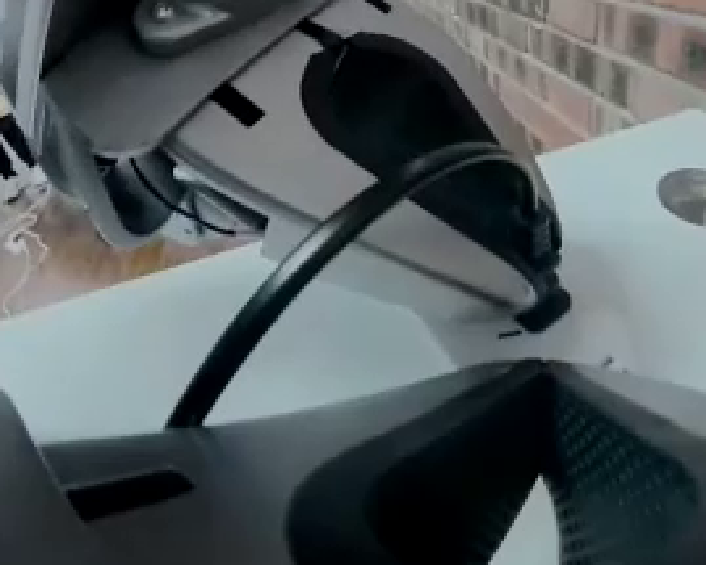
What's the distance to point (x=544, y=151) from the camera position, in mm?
around 548 mm
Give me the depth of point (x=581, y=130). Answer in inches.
around 16.3 in
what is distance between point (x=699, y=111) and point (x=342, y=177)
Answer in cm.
around 29.6 cm
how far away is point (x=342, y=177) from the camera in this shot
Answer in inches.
around 4.4 in
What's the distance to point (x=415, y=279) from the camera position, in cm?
around 11.7 cm
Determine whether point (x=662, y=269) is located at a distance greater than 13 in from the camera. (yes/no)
no
